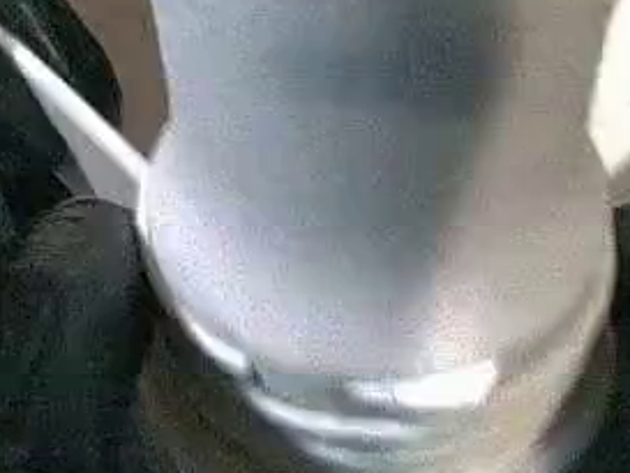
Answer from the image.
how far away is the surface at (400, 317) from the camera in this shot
About 7.2 centimetres.

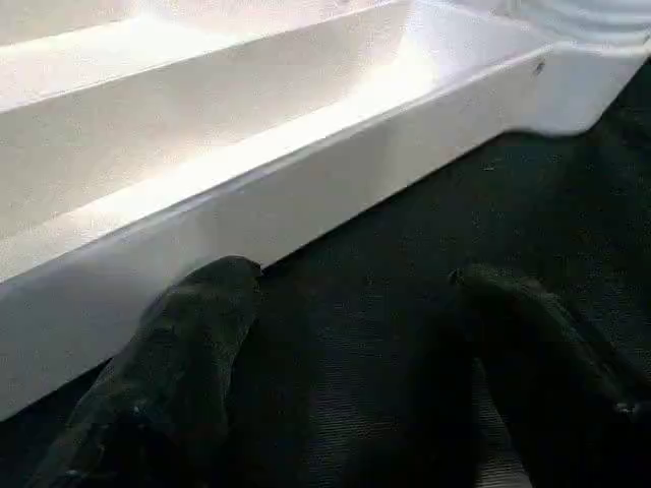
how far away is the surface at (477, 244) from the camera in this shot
About 14.2 centimetres.

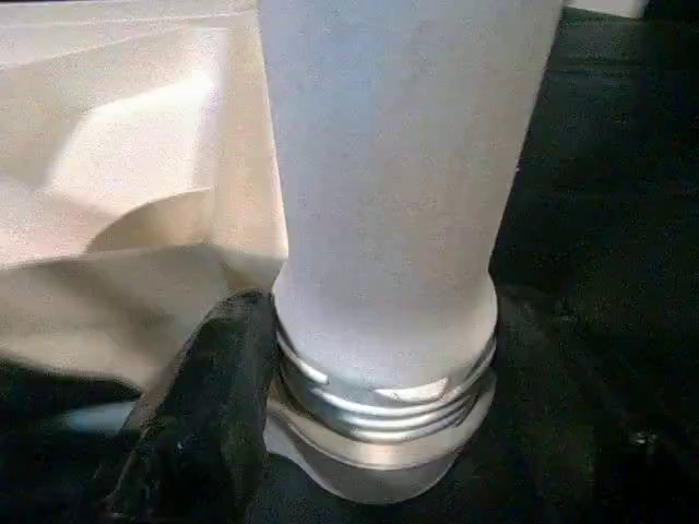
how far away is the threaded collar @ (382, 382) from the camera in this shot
About 9.4 centimetres.

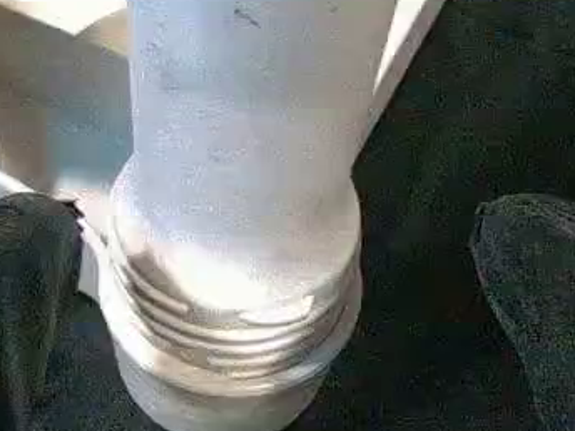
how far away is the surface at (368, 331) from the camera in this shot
About 20.4 centimetres.

